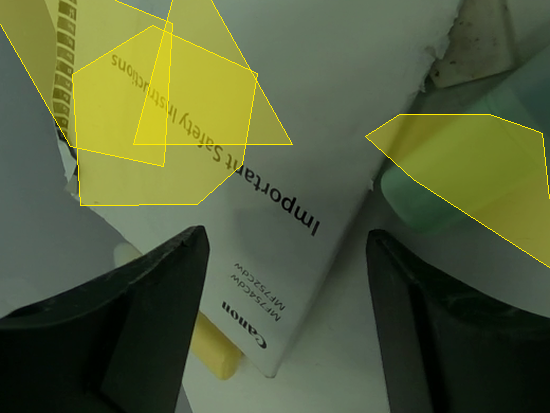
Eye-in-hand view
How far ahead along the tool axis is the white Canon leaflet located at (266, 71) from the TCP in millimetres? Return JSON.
{"estimate_mm": 53}
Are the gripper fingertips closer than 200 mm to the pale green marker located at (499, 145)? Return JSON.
{"estimate": true}
